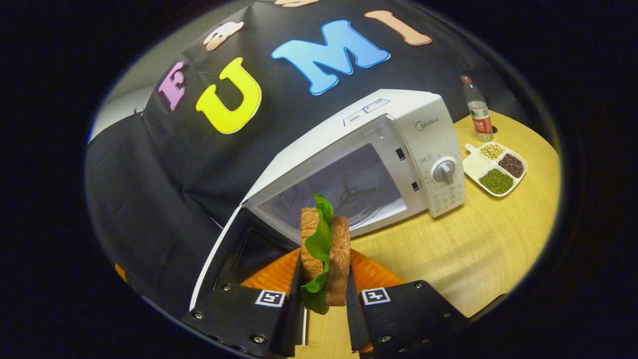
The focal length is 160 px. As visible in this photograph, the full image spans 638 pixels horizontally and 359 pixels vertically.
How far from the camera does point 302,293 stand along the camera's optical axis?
83mm

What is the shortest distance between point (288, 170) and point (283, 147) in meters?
0.34

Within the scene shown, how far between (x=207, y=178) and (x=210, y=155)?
14.5cm

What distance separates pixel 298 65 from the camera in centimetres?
39.5

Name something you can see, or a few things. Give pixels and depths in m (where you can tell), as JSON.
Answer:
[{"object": "white microwave", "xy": [423, 134], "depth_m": 0.160}, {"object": "plastic bottle", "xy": [477, 109]}]

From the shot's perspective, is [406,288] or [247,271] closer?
[406,288]

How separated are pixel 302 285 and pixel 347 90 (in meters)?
0.55

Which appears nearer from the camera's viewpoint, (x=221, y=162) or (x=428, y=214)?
(x=428, y=214)

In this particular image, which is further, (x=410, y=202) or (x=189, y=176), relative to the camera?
(x=189, y=176)

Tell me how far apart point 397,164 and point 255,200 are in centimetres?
26.6

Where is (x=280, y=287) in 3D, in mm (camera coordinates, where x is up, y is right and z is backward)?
(-74, -25, -77)

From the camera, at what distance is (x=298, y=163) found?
0.24 m

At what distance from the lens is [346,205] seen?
0.37 metres

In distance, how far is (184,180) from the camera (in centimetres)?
67.4

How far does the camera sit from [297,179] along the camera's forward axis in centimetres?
25.9

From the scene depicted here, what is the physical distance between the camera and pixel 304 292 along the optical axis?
0.278 feet

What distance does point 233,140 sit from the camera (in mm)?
555

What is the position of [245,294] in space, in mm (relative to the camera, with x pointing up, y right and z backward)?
(-67, -40, -58)
